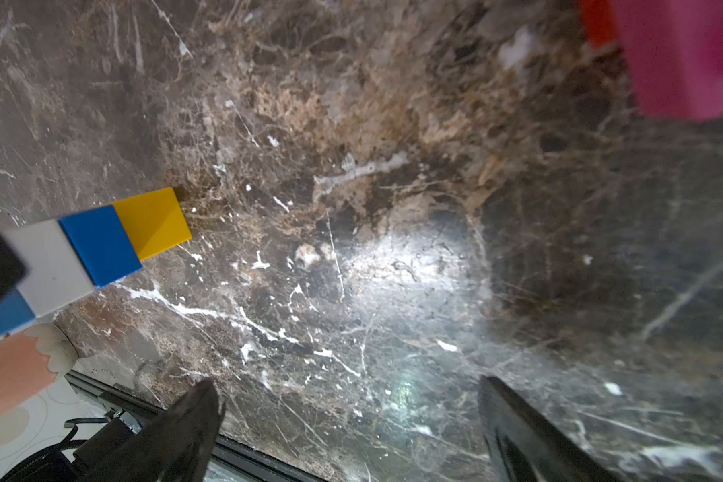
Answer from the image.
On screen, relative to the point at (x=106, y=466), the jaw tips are higher.
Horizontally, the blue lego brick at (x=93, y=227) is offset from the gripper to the left.
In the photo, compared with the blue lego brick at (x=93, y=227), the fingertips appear lower.
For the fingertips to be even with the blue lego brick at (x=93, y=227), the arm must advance 2 in.
